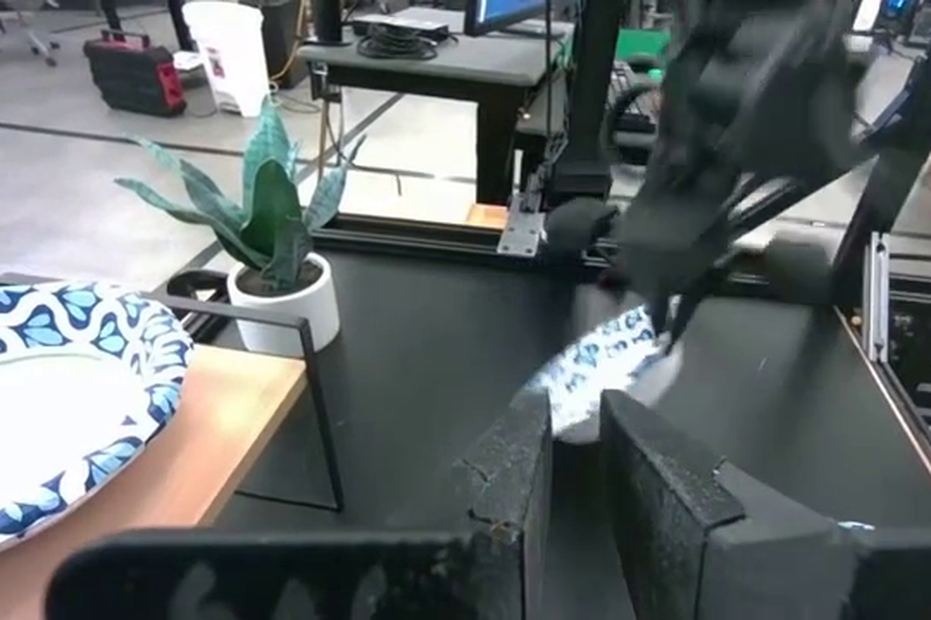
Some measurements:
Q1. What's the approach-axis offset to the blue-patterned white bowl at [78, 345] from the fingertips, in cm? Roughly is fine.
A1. ~19 cm

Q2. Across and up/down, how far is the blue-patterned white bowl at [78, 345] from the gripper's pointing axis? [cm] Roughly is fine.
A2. 26 cm to the left / 7 cm down

